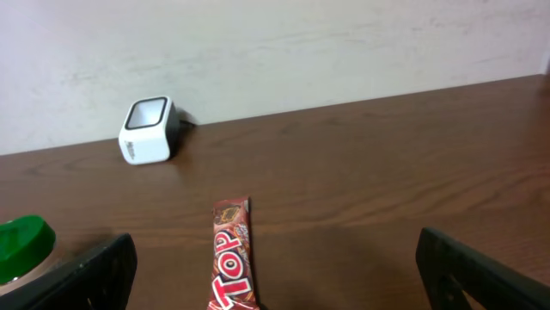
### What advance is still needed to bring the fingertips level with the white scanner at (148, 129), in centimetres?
I'd say 38.0 centimetres.

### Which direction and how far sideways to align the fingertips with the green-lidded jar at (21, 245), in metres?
It's 0.222 metres to the left.

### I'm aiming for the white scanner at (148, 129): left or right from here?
The white scanner at (148, 129)? left.

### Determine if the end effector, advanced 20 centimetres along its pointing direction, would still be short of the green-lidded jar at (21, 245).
no

